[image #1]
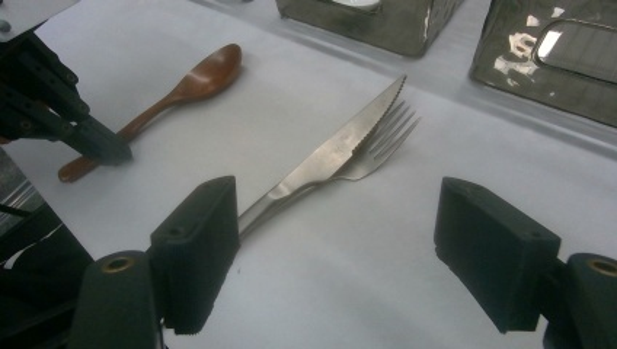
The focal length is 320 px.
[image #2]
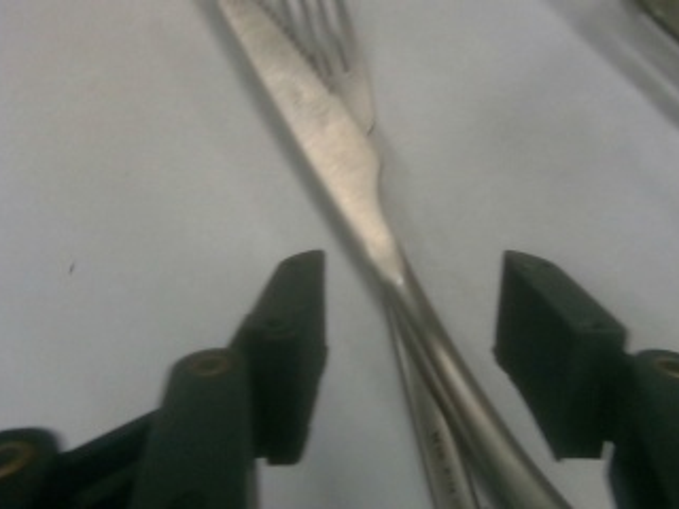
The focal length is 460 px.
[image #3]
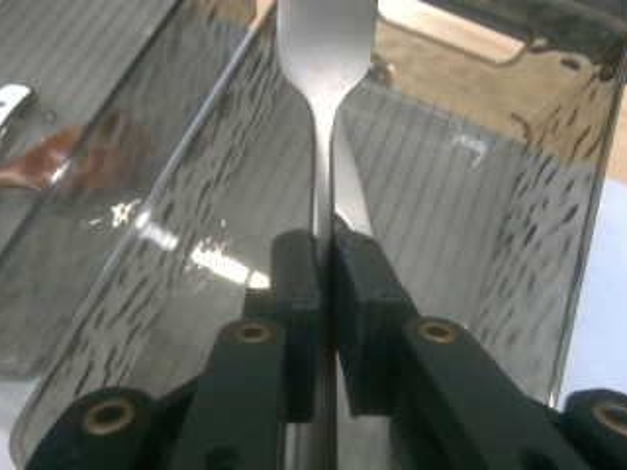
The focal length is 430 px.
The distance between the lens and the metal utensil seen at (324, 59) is 8 centimeters.
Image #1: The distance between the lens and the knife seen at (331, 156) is 21 centimeters.
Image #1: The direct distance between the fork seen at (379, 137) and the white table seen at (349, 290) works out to 11 centimeters.
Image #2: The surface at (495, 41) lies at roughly 16 centimeters from the camera.
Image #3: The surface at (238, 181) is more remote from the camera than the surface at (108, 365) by 7 centimeters.
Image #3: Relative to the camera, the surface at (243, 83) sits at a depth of 19 centimeters.
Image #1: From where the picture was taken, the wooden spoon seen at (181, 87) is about 27 centimeters away.
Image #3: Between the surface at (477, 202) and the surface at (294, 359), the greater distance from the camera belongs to the surface at (477, 202).
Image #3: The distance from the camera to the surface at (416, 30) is 25 centimeters.
